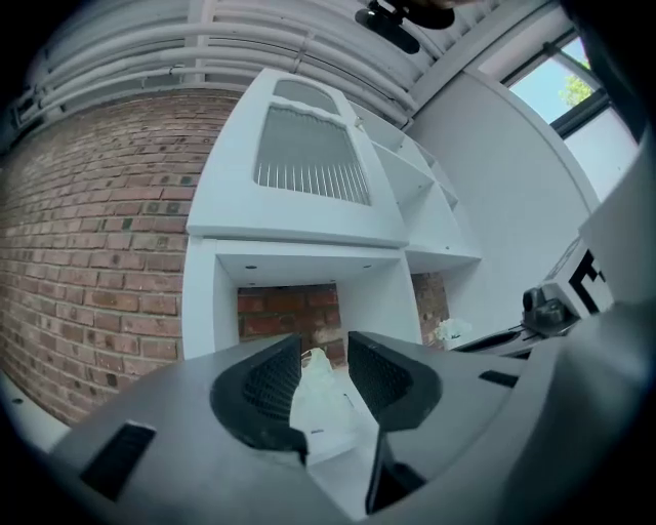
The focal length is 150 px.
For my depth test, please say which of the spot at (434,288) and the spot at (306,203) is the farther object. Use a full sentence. Seen from the camera, of the spot at (434,288) and the spot at (306,203) the further one is the spot at (434,288).
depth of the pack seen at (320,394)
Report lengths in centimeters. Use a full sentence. The range from the camera to the pack seen at (320,394) is 15.2 centimeters.
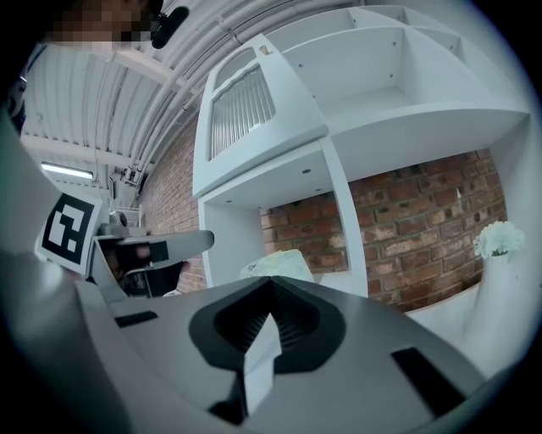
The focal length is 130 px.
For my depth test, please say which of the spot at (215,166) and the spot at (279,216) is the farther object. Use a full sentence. Seen from the camera, of the spot at (215,166) and the spot at (279,216) the further one is the spot at (279,216).
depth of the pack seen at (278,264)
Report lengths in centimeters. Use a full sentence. The range from the camera to the pack seen at (278,264) is 23.8 centimeters.
